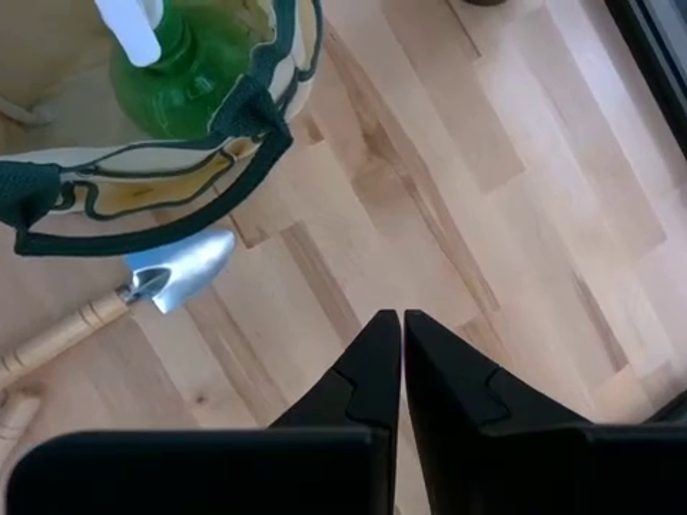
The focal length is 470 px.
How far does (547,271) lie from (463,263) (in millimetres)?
72

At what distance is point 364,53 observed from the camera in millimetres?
350

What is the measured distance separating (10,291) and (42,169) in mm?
173

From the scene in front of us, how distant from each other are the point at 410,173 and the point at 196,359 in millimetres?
203

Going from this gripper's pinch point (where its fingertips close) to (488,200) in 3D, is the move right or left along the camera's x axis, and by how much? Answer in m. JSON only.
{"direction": "right", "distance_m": 0.098}

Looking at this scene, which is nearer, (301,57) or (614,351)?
(301,57)

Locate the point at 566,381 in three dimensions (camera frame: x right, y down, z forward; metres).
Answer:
(0.177, 0.098, 0.362)

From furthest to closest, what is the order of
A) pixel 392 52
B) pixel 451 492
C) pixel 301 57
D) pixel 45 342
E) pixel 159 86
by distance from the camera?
pixel 392 52 > pixel 45 342 > pixel 159 86 > pixel 301 57 > pixel 451 492

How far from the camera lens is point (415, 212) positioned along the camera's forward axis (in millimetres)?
350

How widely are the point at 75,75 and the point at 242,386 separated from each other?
0.776ft

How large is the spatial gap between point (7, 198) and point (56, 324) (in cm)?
14.1

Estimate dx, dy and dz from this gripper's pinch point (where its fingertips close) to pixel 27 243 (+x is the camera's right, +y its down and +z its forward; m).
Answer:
(-0.156, -0.024, 0.105)

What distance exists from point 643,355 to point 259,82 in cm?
36.9

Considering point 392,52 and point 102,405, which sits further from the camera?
point 392,52

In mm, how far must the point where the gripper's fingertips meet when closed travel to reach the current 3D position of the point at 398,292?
239

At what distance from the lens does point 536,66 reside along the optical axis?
0.370 meters

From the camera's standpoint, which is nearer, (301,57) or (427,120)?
(301,57)

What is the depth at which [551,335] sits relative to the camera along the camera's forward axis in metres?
0.362

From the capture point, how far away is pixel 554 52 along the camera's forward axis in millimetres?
373

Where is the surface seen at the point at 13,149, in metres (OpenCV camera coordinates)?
(-0.209, -0.069, 0.303)

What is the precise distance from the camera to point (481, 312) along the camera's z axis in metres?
0.354

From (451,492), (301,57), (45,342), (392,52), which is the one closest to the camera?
(451,492)

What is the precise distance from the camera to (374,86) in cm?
35.0

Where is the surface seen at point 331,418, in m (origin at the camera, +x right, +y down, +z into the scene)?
(-0.002, 0.021, 0.061)

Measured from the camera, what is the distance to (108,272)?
318mm

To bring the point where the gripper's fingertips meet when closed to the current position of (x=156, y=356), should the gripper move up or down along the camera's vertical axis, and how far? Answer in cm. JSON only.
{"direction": "down", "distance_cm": 4.9}

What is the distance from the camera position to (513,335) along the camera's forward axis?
357mm
